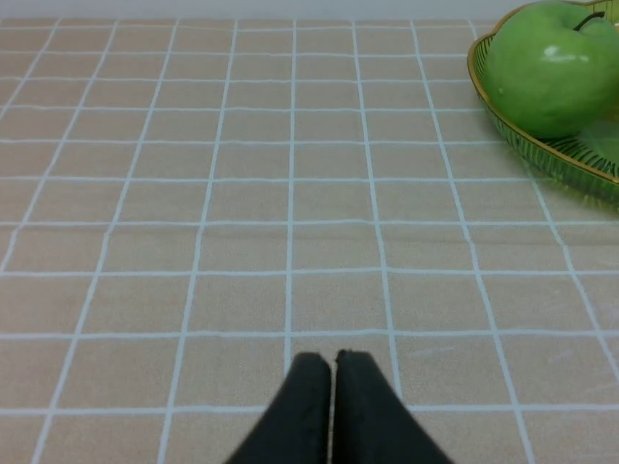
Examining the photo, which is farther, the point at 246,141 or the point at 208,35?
the point at 208,35

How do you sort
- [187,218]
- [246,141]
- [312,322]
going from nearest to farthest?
[312,322] < [187,218] < [246,141]

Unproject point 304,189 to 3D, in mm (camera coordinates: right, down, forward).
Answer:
(-3, -25, 379)

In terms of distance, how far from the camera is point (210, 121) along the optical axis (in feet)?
1.425

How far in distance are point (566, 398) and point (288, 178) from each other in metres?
0.194

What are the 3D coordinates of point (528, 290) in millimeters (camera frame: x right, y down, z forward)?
(106, 28, 317)

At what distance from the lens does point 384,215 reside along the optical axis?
14.22 inches

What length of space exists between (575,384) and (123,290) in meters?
0.208

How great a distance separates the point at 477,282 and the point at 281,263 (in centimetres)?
9.8

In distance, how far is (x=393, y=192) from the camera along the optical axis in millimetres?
377

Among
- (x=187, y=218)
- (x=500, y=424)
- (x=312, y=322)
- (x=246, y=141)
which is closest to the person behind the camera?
(x=500, y=424)

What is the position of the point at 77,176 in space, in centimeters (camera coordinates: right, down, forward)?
(-13.5, -3.3, 38.6)

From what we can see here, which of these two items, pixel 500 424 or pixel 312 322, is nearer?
pixel 500 424

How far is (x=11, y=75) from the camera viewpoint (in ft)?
1.567

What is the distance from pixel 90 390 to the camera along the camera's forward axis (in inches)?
10.72

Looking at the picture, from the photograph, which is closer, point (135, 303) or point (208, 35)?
point (135, 303)

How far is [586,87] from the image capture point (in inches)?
14.67

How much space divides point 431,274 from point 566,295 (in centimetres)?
6.5

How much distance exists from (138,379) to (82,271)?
0.076 m

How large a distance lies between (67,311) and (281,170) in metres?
0.149

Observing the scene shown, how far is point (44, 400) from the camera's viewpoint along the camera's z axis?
10.57 inches

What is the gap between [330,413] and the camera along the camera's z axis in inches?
3.88

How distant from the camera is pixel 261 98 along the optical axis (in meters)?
0.458
